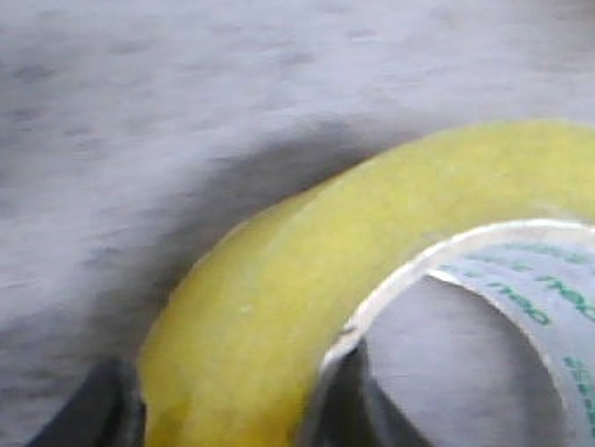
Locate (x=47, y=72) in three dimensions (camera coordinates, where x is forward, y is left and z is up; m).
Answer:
(0.159, 0.047, 0.028)

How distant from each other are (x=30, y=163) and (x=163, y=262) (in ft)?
0.102

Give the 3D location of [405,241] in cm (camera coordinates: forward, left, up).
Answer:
(12.1, -1.5, -0.3)

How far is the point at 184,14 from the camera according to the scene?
0.173 metres

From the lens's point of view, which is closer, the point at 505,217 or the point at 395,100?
the point at 505,217

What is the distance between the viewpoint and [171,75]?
0.170 meters

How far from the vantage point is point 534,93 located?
8.24 inches

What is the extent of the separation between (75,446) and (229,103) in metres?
0.098

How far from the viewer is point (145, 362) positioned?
150 mm

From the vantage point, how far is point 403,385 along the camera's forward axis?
0.184m

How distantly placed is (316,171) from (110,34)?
5.1 cm

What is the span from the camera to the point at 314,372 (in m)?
0.114

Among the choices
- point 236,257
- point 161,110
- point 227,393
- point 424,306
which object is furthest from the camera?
point 424,306

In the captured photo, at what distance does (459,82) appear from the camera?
20.0 cm

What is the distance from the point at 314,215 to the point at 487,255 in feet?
0.175

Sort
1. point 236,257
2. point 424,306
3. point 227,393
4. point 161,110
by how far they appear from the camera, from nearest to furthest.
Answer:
point 227,393 < point 236,257 < point 161,110 < point 424,306

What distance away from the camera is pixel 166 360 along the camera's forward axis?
0.135m

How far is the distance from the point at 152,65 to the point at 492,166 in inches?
2.90

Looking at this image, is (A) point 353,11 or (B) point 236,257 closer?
(B) point 236,257

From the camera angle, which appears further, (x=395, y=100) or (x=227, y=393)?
(x=395, y=100)

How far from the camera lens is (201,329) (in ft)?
0.407

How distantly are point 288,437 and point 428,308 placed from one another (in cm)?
8.3

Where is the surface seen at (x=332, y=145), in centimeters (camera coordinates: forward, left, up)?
(18.4, -0.7, 1.7)
